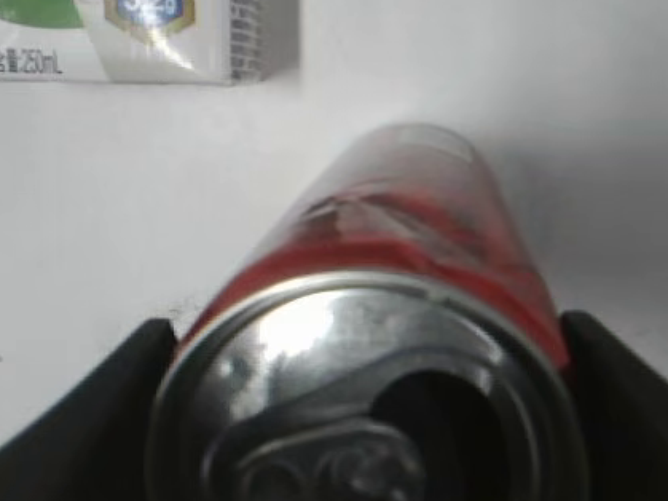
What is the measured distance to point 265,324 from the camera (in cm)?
9.2

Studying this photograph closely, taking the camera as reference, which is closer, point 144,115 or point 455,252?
point 455,252

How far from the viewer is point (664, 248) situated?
227 mm

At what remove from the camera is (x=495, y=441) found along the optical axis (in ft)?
0.30

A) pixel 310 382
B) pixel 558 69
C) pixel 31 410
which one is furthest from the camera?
pixel 31 410

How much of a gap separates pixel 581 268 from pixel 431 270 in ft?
0.50

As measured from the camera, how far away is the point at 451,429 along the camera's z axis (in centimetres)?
9.2

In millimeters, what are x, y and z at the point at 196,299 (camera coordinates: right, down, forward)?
(-43, 15, 247)

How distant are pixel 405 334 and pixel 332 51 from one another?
149 millimetres

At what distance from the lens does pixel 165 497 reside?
0.314ft

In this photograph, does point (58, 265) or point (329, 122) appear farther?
point (58, 265)

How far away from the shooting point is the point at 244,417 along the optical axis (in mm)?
93

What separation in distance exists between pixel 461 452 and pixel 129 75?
0.13m

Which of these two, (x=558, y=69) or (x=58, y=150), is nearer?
(x=558, y=69)

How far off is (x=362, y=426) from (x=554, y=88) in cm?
15.5

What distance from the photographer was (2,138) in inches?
9.48

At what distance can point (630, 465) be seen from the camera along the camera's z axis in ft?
0.29

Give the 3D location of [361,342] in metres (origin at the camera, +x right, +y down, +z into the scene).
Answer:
(0.003, 0.011, 0.091)

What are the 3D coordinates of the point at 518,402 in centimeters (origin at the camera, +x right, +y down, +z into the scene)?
(2.1, 1.7, 9.0)

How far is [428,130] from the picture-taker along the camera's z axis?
0.713 feet

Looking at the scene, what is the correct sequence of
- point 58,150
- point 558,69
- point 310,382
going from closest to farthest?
point 310,382 → point 558,69 → point 58,150

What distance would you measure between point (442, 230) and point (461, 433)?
0.03 m
